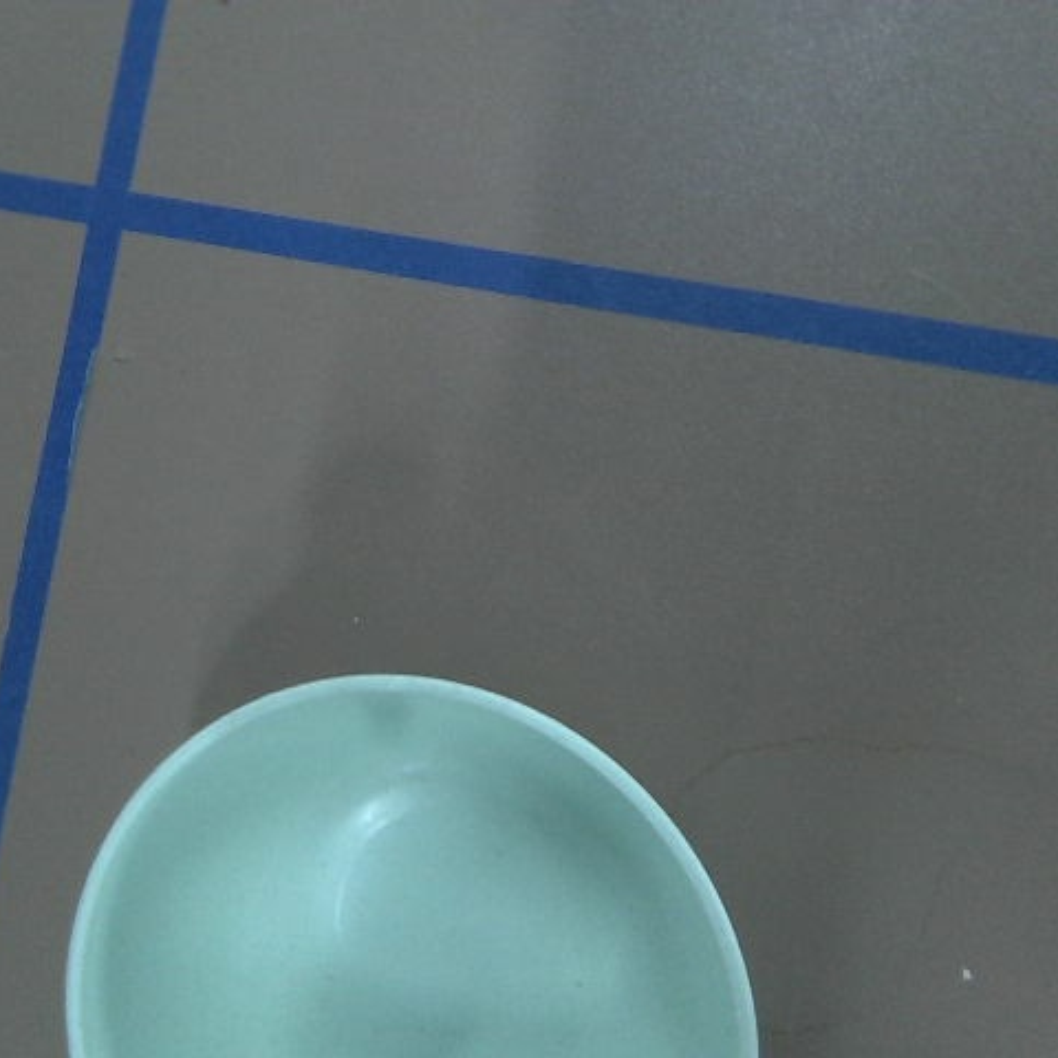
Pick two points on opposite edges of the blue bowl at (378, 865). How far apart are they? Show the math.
Real size ≈ 12.4 cm
Edges: (93, 867), (702, 867)
Size in the image = 702 − 93 = 609 px
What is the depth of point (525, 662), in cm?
24.7
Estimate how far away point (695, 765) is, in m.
0.240
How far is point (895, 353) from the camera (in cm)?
23.2
